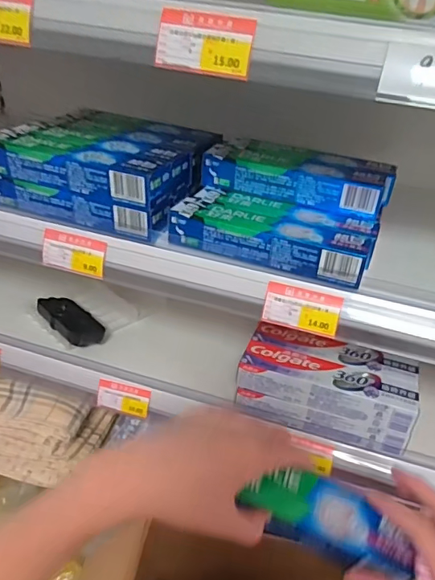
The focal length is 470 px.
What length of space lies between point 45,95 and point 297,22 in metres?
0.647

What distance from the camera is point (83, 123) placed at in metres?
0.553

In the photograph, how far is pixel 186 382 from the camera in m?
0.614

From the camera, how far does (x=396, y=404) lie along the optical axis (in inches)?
18.54

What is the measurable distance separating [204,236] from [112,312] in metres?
0.306

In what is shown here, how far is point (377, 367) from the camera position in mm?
517

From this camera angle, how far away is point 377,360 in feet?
1.734

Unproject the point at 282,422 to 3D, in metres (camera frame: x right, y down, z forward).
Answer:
(0.076, 0.154, 0.525)

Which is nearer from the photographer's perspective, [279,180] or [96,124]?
[279,180]

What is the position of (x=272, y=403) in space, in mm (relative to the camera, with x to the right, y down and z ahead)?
(64, 130, 521)

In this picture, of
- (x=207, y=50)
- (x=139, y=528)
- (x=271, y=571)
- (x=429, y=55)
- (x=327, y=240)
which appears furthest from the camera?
(x=271, y=571)

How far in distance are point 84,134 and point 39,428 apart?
0.388 metres

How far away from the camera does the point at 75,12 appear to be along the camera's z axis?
1.286 ft

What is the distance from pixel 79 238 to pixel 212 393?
255 millimetres

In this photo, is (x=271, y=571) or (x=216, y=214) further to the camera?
(x=271, y=571)

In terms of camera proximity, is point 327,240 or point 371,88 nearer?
point 371,88

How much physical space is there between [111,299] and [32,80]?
0.402m

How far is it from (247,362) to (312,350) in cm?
8.4

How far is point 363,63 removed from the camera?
0.313 metres

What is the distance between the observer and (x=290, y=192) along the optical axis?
482 mm

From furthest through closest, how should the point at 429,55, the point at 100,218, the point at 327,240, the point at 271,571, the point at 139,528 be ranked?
the point at 271,571 → the point at 139,528 → the point at 100,218 → the point at 327,240 → the point at 429,55

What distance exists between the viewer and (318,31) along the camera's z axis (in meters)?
0.320

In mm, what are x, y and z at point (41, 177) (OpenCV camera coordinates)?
(-168, -107, 466)
